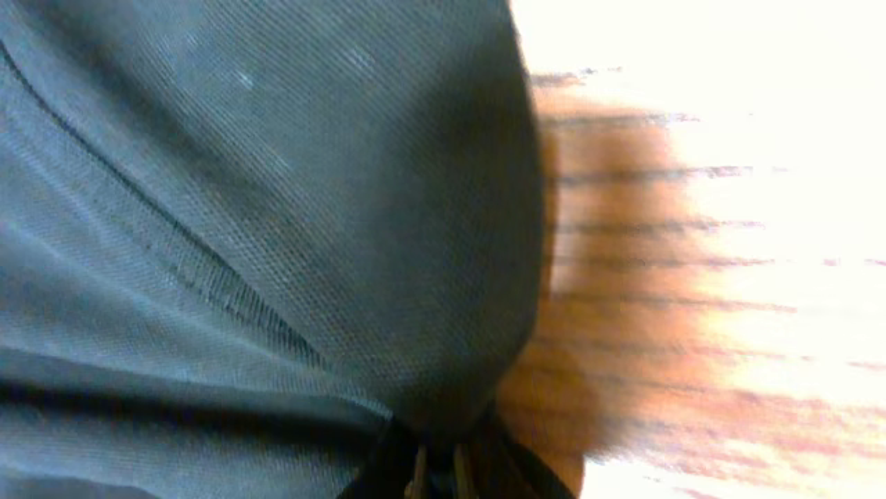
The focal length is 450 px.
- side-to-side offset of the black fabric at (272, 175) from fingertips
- left 1.3 in
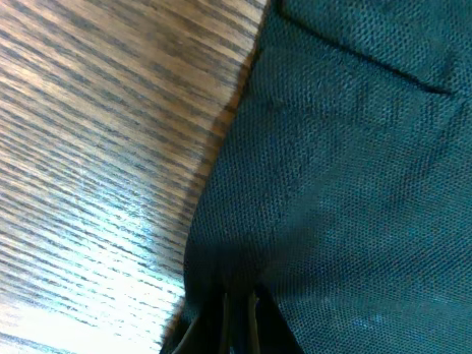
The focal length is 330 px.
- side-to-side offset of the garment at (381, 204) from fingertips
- right 1.6 in
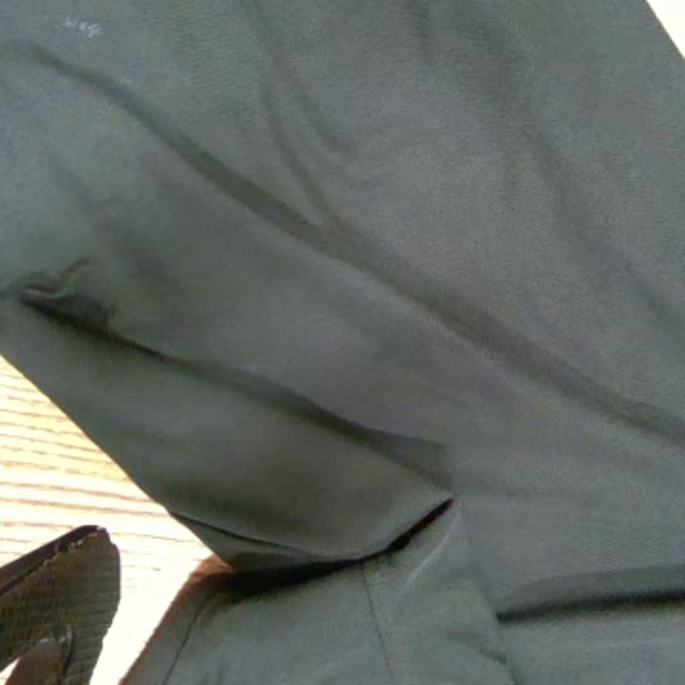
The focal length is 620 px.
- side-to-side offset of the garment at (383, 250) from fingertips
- left 0.5 in
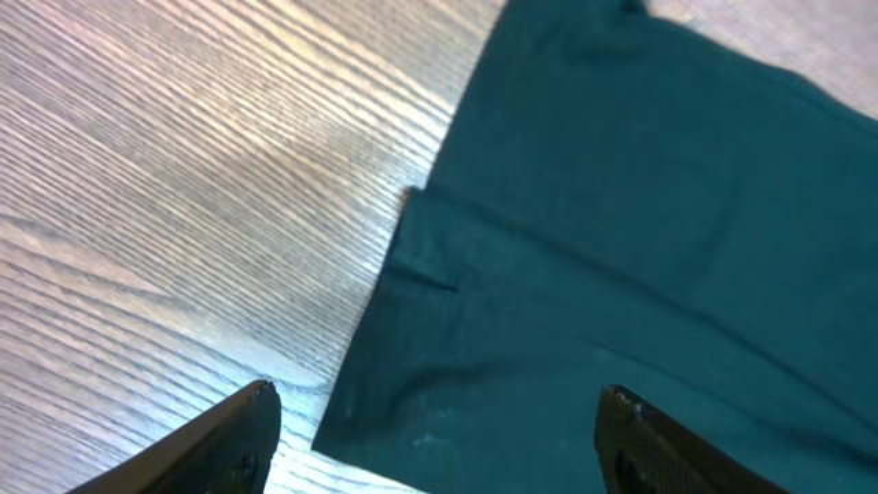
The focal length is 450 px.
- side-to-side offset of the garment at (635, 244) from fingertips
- right 4.5 in
